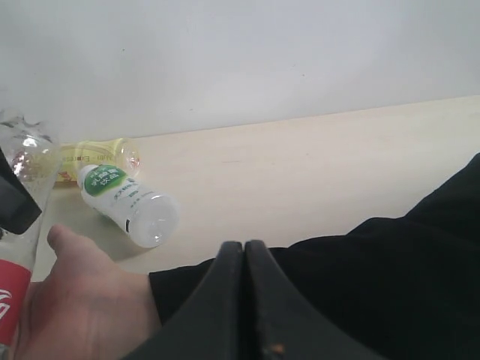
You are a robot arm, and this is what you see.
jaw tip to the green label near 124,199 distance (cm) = 30
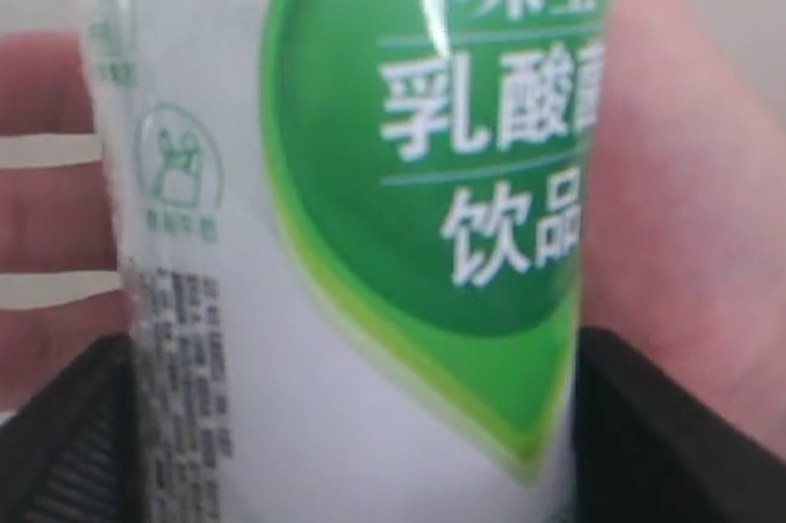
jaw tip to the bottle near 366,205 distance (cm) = 5
